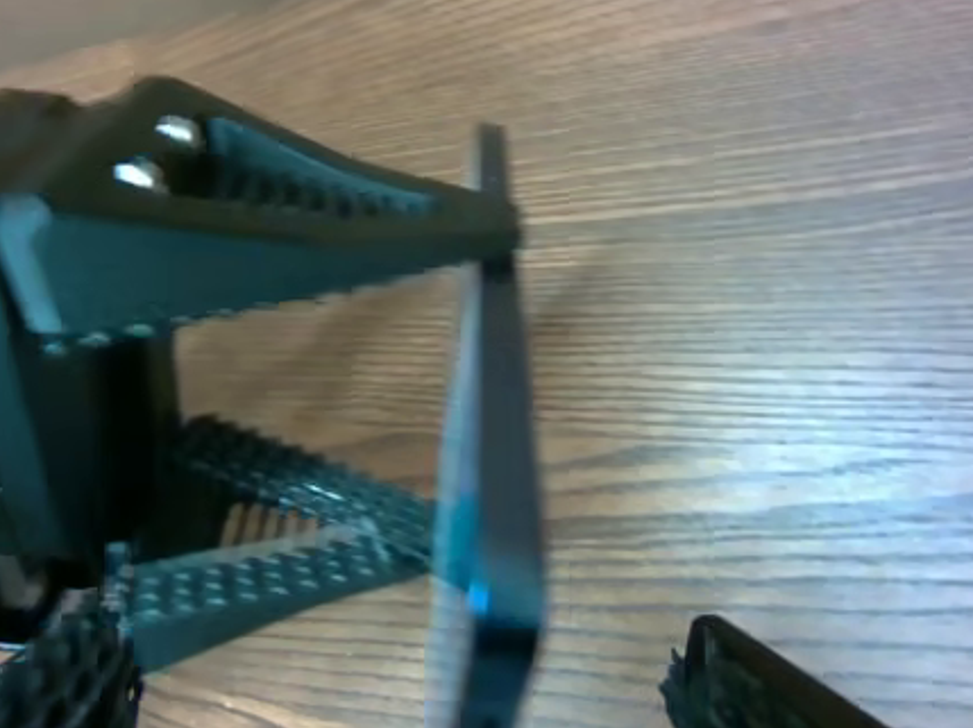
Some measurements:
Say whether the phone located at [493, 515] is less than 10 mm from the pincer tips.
nope

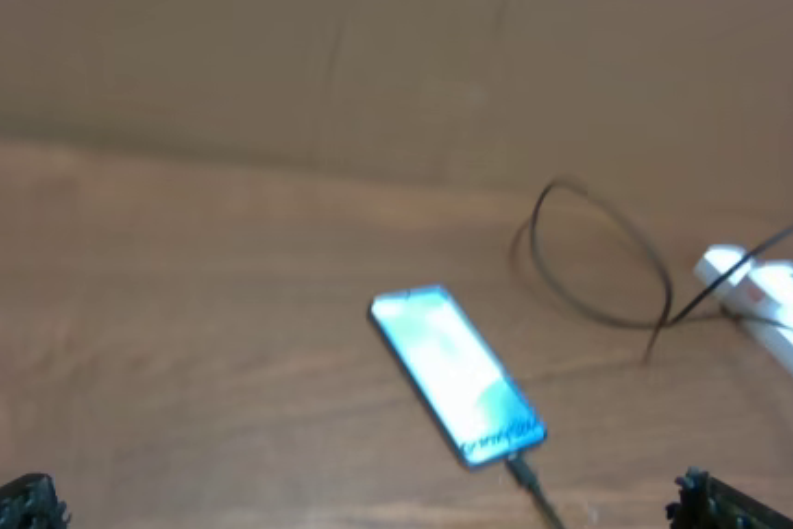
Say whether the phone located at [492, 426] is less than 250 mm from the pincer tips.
nope

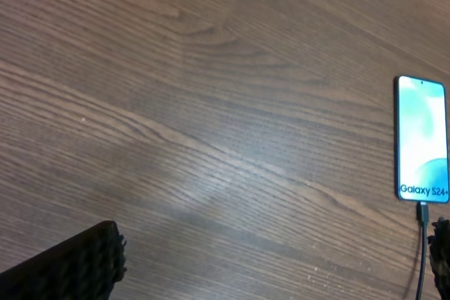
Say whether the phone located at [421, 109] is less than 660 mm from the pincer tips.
yep

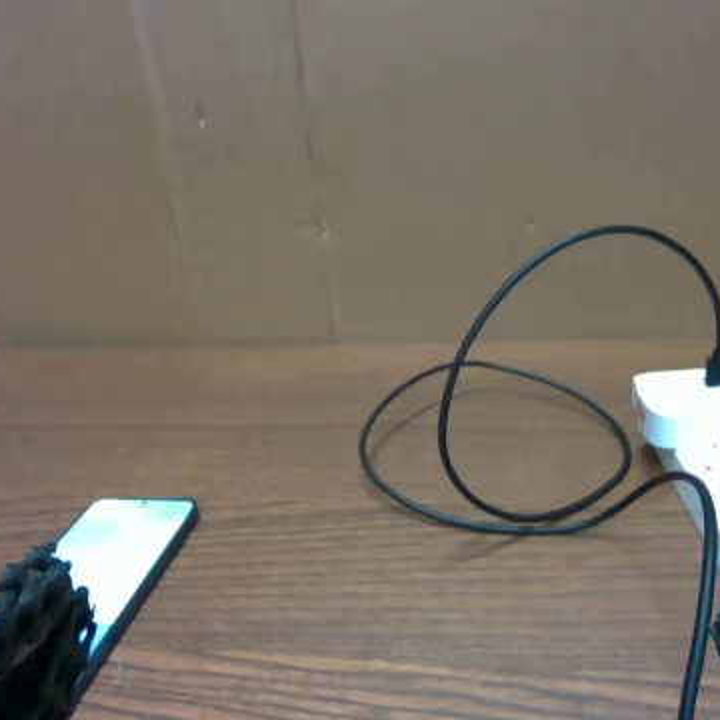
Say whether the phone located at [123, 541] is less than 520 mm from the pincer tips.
yep

